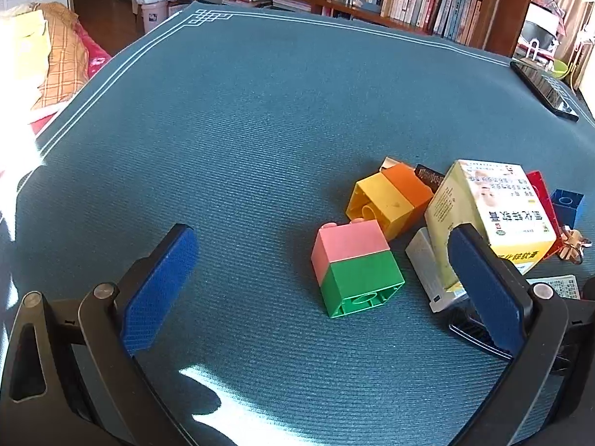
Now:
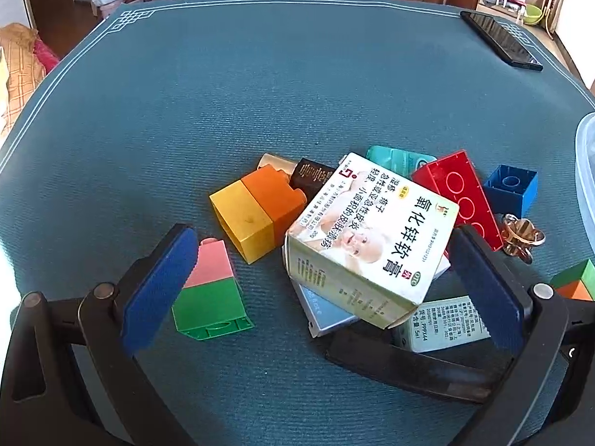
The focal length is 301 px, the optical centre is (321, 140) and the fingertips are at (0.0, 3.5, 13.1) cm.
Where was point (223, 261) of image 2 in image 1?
[378, 236]
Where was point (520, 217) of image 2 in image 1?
[572, 228]
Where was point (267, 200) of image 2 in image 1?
[407, 191]
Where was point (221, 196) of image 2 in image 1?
[368, 184]
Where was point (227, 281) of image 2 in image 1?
[385, 254]
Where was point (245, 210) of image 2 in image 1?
[391, 196]
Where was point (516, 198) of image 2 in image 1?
[571, 212]
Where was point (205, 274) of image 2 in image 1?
[362, 248]
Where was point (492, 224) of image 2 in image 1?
[557, 229]
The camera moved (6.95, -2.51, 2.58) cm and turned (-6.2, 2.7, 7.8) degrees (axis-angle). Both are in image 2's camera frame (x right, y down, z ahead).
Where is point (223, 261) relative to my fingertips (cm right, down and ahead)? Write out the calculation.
Match in image 1: (378, 236)
Lens distortion: too large to triangulate
Depth by eye ~ 12.0 cm
Right of the camera ~ -4.3 cm
Down from the camera ~ 5.3 cm
Offset = (right, down, depth) - fingertips = (-4.3, 5.3, 12.0) - (0.0, 3.5, 13.1) = (-4.3, 1.8, -1.1) cm
Would closing now pinch that exact spot? maybe
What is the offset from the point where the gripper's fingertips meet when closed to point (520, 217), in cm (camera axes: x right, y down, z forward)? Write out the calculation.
Match in image 1: (572, 228)
Lens distortion: too large to triangulate
Depth by eye ~ 15.5 cm
Right of the camera ~ 12.5 cm
Down from the camera ~ 4.9 cm
Offset = (right, down, depth) - fingertips = (12.5, 4.9, 15.5) - (0.0, 3.5, 13.1) = (12.5, 1.4, 2.4) cm
Would closing now pinch that exact spot? no
